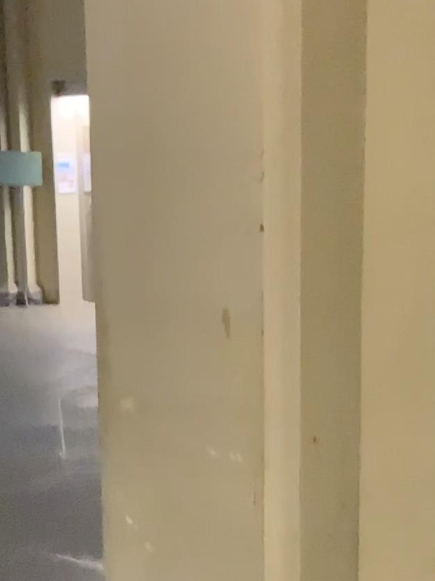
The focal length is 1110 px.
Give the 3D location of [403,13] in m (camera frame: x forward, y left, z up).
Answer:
(2.96, -0.49, 0.72)

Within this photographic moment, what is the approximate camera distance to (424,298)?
309 cm

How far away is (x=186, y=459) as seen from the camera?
297cm

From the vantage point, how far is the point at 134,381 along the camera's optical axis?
3.05 metres

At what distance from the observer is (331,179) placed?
114 inches

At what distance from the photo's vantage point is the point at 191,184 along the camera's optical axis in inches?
114

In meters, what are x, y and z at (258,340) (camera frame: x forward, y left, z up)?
(2.82, -0.11, -0.13)

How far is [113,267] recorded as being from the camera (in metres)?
3.05

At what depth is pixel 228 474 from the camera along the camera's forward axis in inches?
113

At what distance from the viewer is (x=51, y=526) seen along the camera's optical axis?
477cm

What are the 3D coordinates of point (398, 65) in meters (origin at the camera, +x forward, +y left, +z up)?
(2.96, -0.47, 0.59)

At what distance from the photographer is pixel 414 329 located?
308 cm
